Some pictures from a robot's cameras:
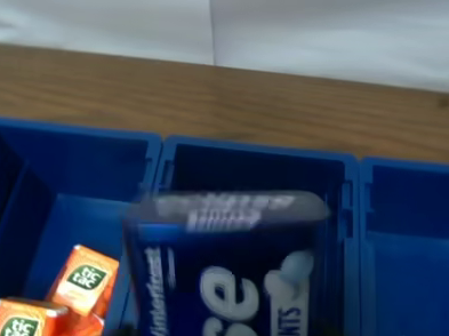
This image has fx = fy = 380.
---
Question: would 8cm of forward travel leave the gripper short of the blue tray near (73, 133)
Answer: Yes.

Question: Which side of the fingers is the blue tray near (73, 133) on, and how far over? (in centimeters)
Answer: My estimate is 8.6cm left.

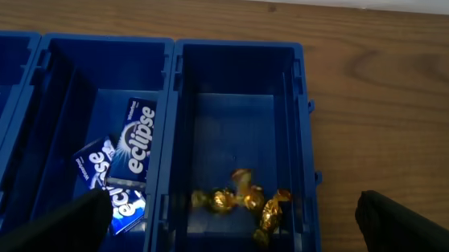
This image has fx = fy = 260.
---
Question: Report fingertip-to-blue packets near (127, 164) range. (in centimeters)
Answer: It's 13.3cm.

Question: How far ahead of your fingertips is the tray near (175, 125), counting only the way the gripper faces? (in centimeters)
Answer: The tray near (175, 125): 7.8cm.

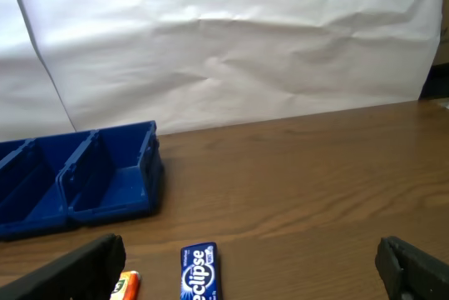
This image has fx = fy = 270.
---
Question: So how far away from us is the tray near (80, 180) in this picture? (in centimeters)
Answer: It's roughly 36.7cm from the lens.

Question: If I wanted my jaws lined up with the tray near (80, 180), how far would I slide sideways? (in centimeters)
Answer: For the tray near (80, 180): 23.8cm left.

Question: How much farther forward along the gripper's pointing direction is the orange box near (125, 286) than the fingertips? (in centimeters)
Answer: The orange box near (125, 286): 9.6cm.

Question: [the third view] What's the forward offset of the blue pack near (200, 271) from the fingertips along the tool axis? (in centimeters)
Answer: 10.6cm along the approach axis.

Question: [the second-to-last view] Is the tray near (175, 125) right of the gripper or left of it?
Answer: Left, judging by the image.

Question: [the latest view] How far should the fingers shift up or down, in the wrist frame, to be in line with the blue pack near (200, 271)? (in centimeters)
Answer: 15.6cm down relative to the gripper axis.

